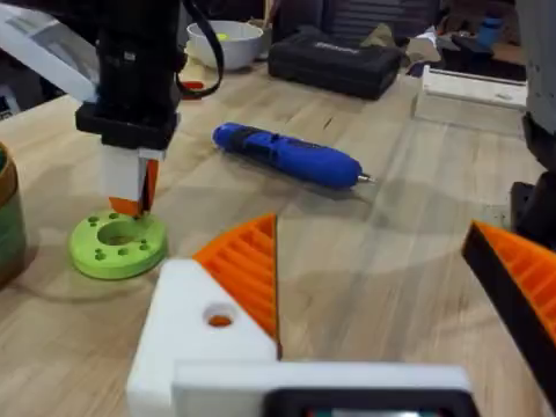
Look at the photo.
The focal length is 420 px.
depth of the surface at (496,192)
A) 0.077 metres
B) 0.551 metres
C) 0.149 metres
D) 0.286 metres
B)
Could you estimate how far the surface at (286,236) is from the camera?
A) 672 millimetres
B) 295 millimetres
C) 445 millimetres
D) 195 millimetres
C)
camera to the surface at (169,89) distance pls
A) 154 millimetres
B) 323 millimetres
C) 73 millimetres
B)
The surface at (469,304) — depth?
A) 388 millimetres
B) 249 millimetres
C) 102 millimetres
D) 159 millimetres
A)
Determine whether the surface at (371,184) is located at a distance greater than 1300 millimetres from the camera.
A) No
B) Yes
A)
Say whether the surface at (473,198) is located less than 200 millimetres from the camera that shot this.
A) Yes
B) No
B)
